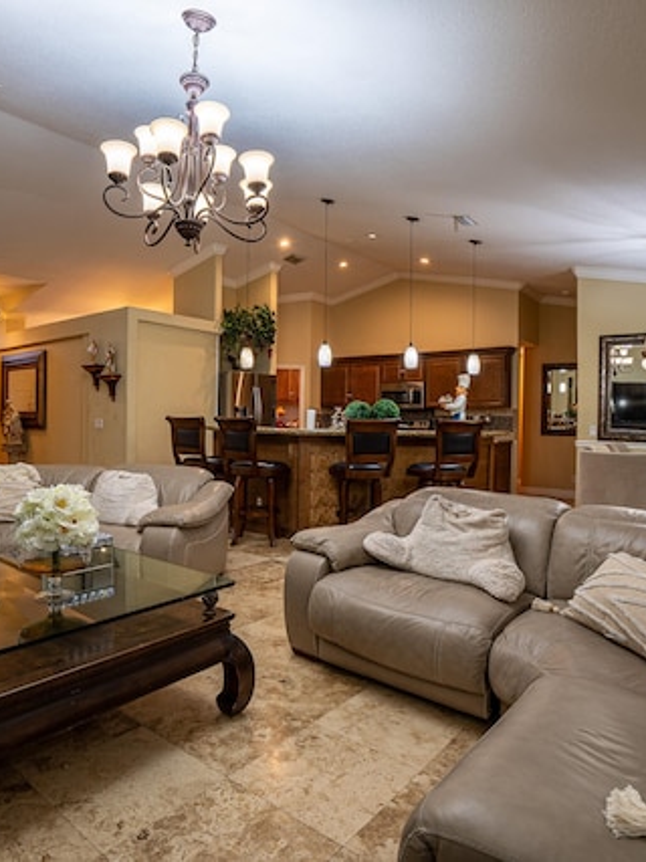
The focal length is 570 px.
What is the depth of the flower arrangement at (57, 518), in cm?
232.2
